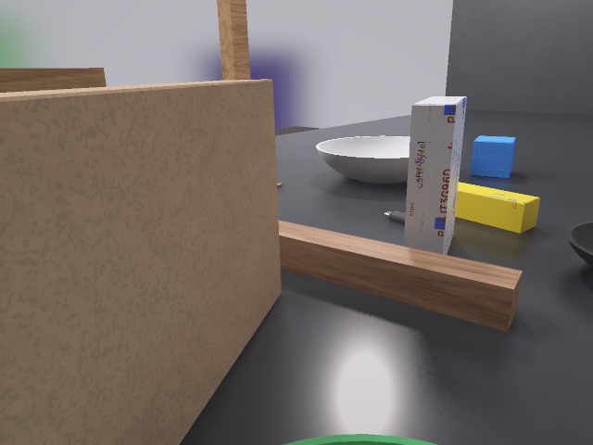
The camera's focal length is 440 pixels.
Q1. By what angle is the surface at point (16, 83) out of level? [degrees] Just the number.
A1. 90

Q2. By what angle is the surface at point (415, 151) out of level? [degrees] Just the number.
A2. 90

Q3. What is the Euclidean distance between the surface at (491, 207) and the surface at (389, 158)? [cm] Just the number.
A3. 13.0

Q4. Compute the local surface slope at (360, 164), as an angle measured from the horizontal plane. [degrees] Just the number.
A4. 58

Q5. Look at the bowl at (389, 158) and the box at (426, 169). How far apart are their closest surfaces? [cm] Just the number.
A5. 11.8

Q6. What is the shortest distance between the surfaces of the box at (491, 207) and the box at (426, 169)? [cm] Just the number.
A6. 4.0

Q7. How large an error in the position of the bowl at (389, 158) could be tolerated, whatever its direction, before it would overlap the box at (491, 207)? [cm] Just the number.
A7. 6.4

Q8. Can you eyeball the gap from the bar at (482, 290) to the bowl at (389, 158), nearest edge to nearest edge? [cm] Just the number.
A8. 17.9

